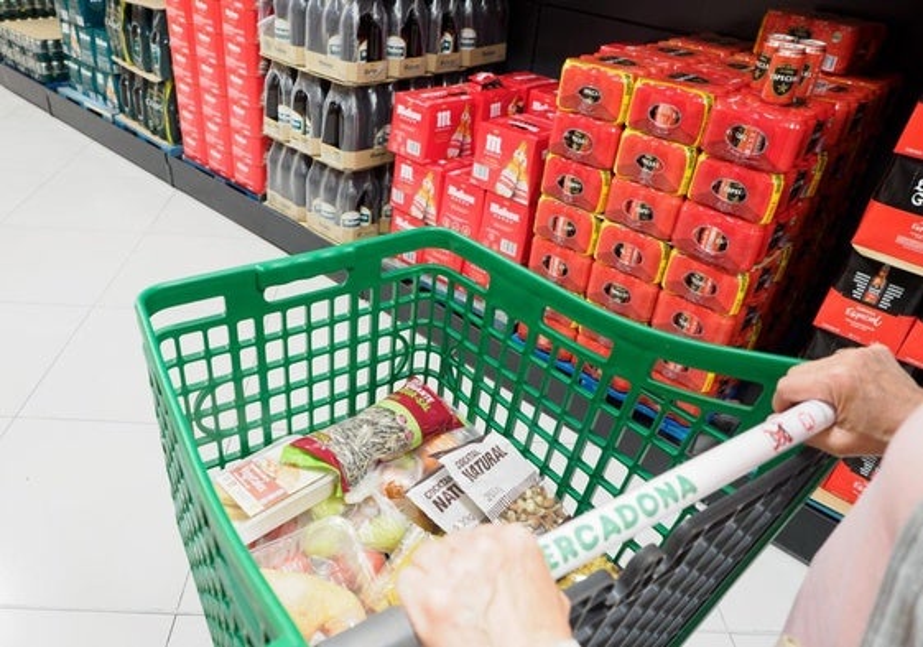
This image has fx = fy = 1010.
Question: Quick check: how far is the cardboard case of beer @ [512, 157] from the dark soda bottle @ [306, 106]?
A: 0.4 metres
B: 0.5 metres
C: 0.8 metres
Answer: C

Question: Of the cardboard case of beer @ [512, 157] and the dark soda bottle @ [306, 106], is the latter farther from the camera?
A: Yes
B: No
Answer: A

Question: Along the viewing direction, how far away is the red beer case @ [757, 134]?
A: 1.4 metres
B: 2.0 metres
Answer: B

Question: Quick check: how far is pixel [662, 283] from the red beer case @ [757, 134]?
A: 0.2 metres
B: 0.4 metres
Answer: B

